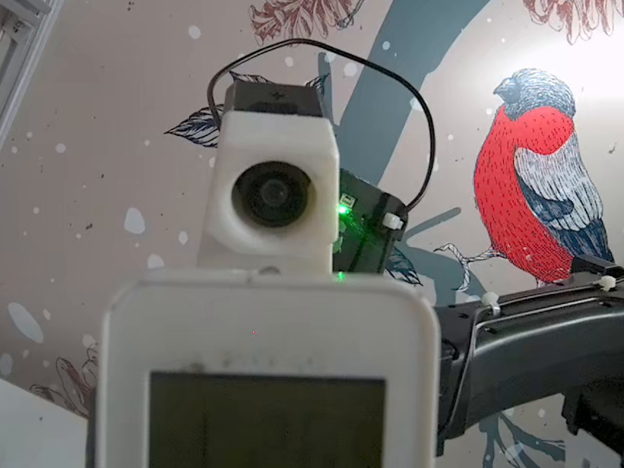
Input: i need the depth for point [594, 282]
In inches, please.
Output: 14.8 inches.
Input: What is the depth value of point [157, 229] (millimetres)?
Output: Somewhere near 685 millimetres.
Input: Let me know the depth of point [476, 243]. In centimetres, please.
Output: I'd estimate 75.3 centimetres.
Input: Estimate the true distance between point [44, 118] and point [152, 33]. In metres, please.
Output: 0.179 metres or so.
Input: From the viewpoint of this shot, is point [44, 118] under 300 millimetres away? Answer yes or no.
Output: No
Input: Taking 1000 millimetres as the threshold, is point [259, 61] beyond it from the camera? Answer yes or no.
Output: No
